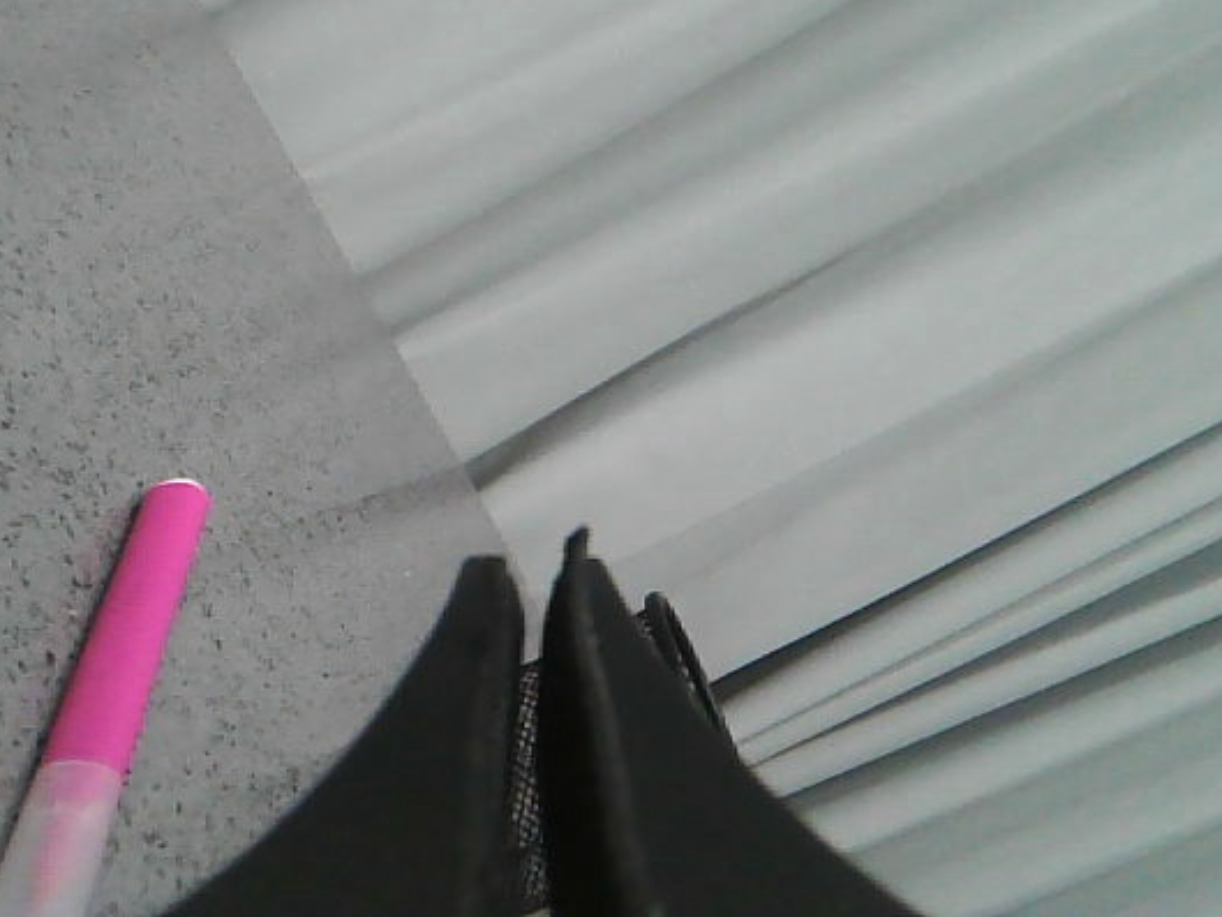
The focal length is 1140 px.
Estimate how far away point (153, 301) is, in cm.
35.2
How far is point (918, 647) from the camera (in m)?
0.77
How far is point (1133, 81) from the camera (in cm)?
64.1
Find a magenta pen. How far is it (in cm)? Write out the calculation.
Position in the image: (125, 666)
Endpoints: (66, 690), (144, 718)
Size in the image = sqrt((144 - 66)^2 + (718 - 690)^2) = 83 px
True size ≈ 1.6 cm
Distance = focal length * true size / size in the image = 1140 * 1.6 / 83 = 22.0 cm
